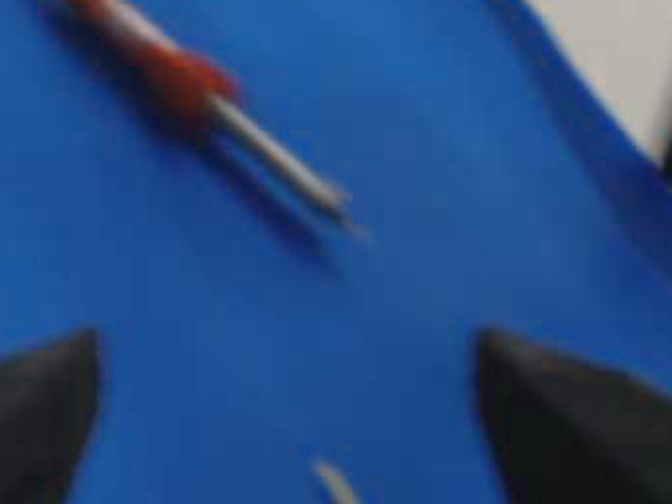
(1) From the camera, how far is the point at (600, 189)?
Solution: about 497 mm
(2) Taking the point at (363, 430) as the reference, how far behind it is the point at (286, 85) in depth?
Solution: about 126 mm
(3) What depth would a depth sensor at the camera report for the point at (649, 357)?
Solution: about 434 mm
